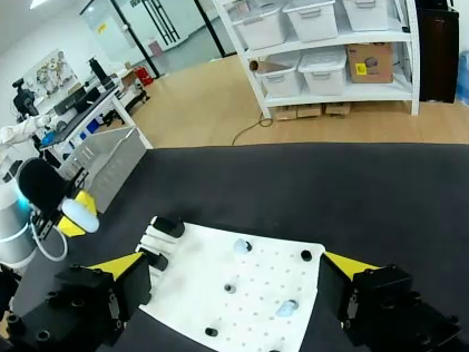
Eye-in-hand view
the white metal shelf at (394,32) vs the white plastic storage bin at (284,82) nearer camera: The white metal shelf
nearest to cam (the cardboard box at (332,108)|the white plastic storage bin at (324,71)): The white plastic storage bin
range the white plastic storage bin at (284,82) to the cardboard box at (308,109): 27.4 cm
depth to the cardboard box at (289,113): 175.1 cm
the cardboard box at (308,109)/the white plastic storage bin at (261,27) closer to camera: The white plastic storage bin
